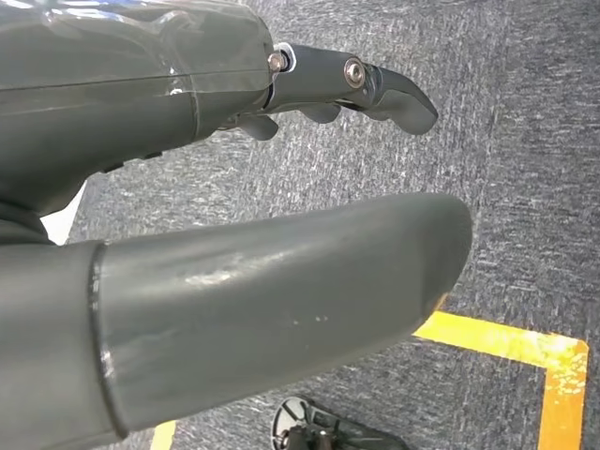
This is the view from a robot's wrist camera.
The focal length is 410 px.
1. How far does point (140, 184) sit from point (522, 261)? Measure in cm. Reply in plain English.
A straight line from point (522, 261) to point (140, 184) would be 91 centimeters long.
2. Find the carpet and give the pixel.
(594, 142)
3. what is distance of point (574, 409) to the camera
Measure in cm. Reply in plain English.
The camera is separated from point (574, 409) by 52 centimeters.
